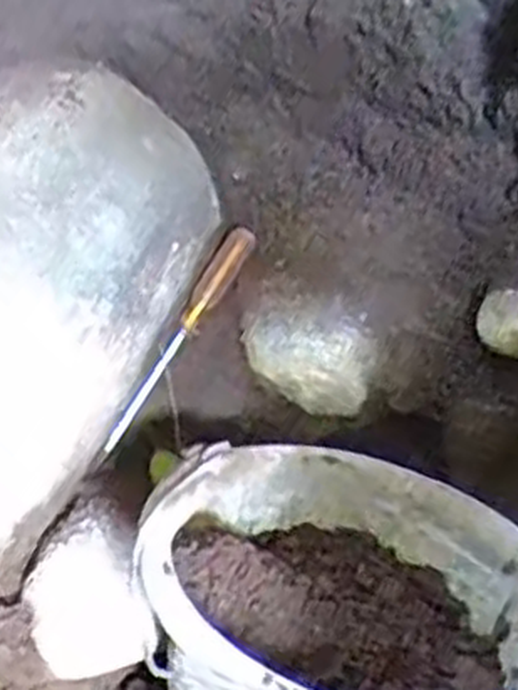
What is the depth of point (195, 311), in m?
0.70
